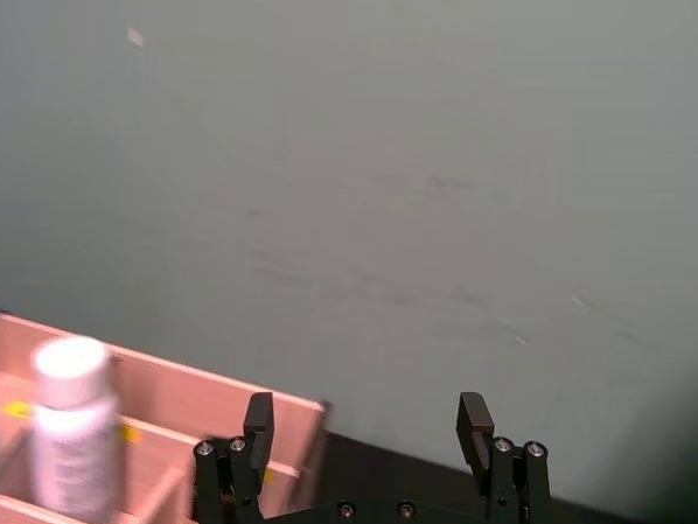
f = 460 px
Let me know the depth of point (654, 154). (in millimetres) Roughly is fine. 370 millimeters
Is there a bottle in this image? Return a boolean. true
